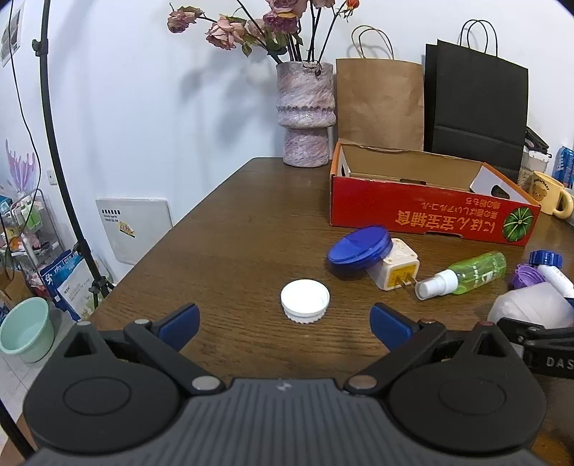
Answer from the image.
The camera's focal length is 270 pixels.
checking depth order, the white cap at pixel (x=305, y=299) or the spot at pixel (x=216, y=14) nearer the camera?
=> The white cap at pixel (x=305, y=299)
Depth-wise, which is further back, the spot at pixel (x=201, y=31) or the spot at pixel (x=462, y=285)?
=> The spot at pixel (x=201, y=31)
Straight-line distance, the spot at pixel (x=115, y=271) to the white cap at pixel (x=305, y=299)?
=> 131.5 centimetres
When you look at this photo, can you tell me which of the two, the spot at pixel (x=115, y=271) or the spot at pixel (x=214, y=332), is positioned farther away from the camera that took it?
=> The spot at pixel (x=115, y=271)
